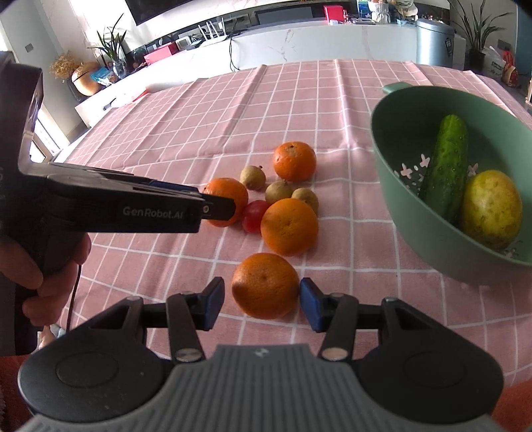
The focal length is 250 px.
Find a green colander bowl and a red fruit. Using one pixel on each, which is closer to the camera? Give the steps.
Green colander bowl: at (407, 119), depth ≈ 19.1 cm
Red fruit: at (253, 212), depth ≈ 21.3 cm
Depths: 19.1 < 21.3
Closer: green colander bowl
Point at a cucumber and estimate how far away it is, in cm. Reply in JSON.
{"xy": [444, 182], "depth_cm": 14.7}
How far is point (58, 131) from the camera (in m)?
1.84
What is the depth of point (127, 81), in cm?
163.6
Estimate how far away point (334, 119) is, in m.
0.30
